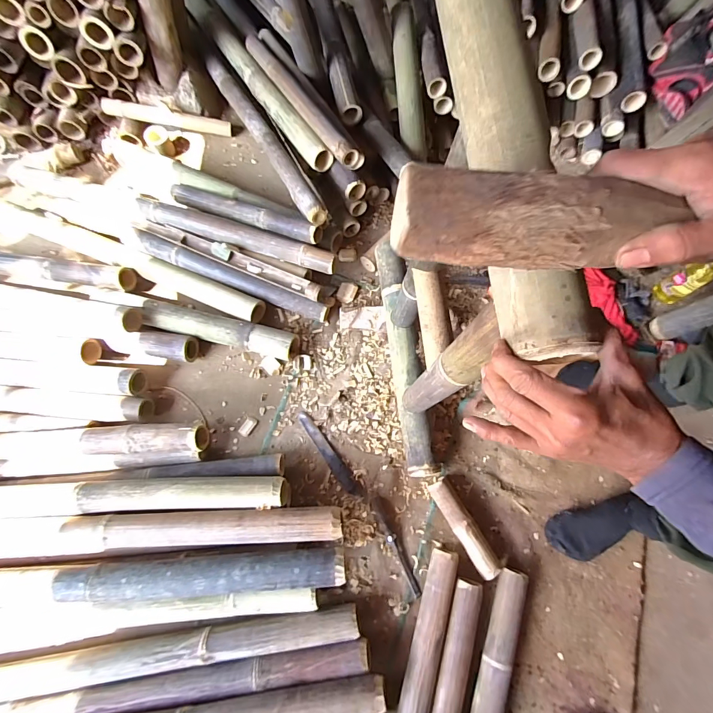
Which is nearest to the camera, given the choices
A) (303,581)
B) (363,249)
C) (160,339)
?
(303,581)

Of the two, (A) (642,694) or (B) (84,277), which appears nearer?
(A) (642,694)

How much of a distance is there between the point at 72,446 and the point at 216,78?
1.23m

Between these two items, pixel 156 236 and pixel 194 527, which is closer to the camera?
pixel 194 527

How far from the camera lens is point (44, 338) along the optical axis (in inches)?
40.20

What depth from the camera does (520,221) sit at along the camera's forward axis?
0.25 metres

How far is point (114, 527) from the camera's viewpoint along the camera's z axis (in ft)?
2.62

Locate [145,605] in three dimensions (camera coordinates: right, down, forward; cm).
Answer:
(-45.9, 54.1, 79.9)

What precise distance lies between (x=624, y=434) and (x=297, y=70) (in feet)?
4.23

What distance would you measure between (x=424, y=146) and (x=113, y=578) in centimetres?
141.5

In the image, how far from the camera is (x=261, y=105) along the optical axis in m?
1.14

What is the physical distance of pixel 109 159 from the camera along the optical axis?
129.9 cm

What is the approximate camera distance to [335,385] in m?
1.02

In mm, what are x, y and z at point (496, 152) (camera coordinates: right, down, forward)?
(128, -186, 335)

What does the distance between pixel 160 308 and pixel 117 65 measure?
0.78 m

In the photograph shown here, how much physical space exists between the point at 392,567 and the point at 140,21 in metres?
1.64

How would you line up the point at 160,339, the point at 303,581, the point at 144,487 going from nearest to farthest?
the point at 303,581, the point at 144,487, the point at 160,339

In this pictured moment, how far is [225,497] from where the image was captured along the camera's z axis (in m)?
0.82

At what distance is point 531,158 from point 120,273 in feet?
3.65

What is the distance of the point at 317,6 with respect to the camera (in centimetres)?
129.5

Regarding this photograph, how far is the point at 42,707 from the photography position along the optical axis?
0.75 meters

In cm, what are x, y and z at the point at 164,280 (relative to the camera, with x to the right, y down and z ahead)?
(-57.1, -22.6, 109.2)
